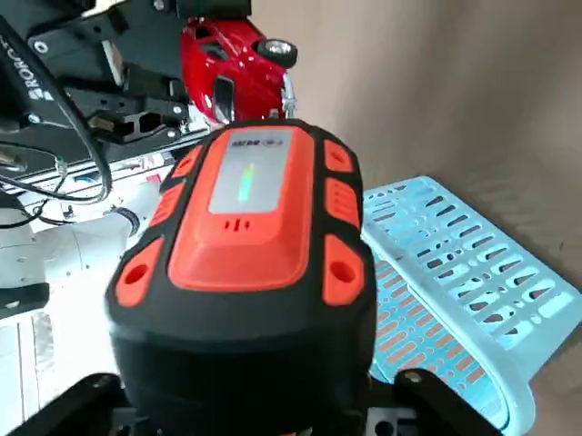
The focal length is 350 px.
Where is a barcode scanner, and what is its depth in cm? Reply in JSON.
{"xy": [251, 263], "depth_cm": 7.7}
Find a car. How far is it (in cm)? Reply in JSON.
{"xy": [233, 78], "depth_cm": 14.7}
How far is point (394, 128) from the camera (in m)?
0.527
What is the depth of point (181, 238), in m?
0.084
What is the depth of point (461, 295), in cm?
34.8
